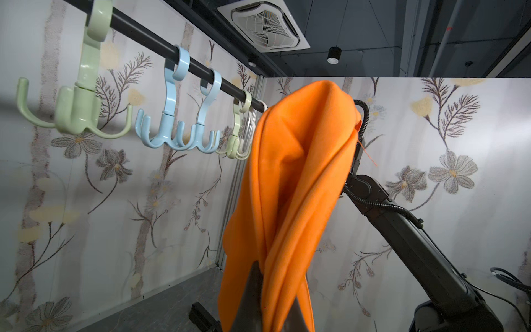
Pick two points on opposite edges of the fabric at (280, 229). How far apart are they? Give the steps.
Real size ~ 9.7 cm
Edge pixels: (262, 313), (314, 82)
Size in the image = sqrt((314 - 262)**2 + (313 - 82)**2) = 237 px
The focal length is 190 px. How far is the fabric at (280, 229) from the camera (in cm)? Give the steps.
Distance = focal length * real size / size in the image = 190 * 9.7 / 237 = 7.8 cm
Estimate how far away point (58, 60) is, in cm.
43.0
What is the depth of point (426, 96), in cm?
59.7
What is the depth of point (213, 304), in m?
0.70
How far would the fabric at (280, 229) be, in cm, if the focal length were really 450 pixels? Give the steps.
Distance = focal length * real size / size in the image = 450 * 9.7 / 237 = 18.4 cm
